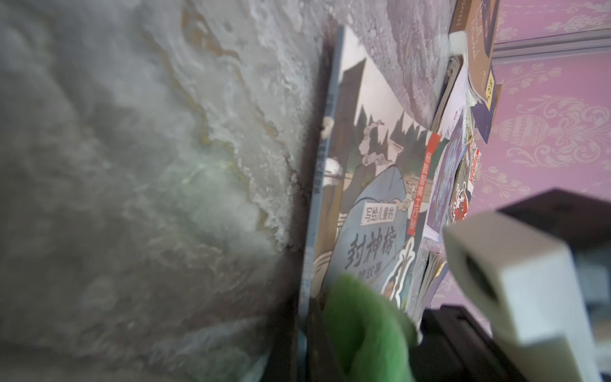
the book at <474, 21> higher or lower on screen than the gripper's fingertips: higher
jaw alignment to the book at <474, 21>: right 18.0 centimeters; up 13.3 centimeters
